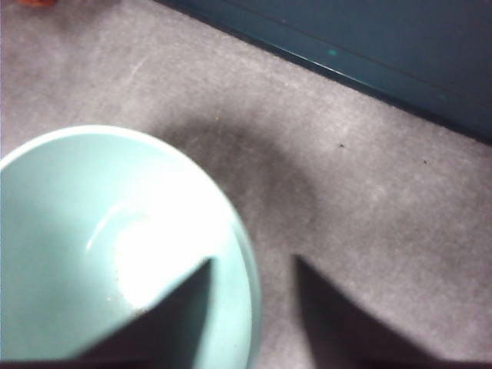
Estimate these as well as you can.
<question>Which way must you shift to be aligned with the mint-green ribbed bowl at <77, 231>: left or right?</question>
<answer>Left</answer>
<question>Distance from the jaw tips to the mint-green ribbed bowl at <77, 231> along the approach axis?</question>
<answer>Approx. 40 mm</answer>
